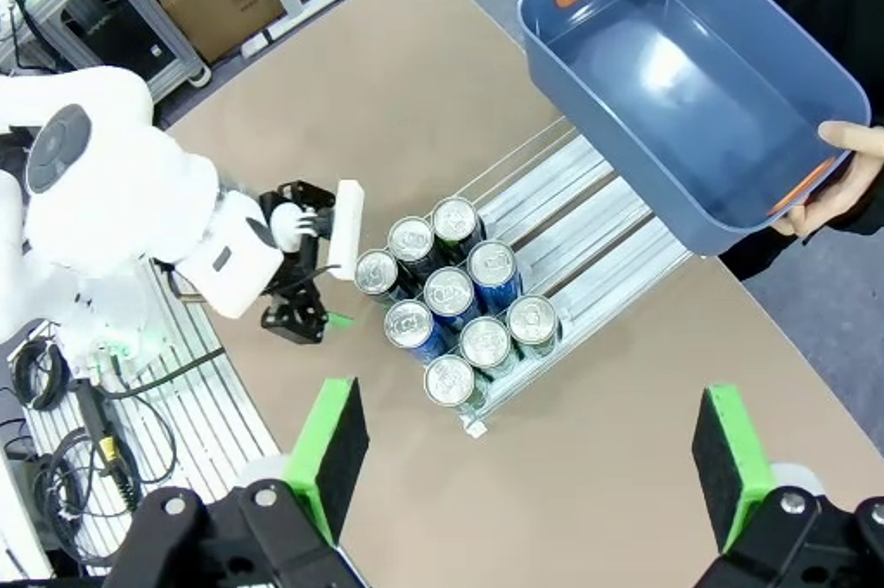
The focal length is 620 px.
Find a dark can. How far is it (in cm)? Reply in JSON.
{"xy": [457, 225], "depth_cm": 68.2}
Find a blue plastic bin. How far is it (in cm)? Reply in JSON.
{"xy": [691, 80], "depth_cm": 59.9}
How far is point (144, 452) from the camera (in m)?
0.866
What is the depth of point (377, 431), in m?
0.733
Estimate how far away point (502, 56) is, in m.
0.902
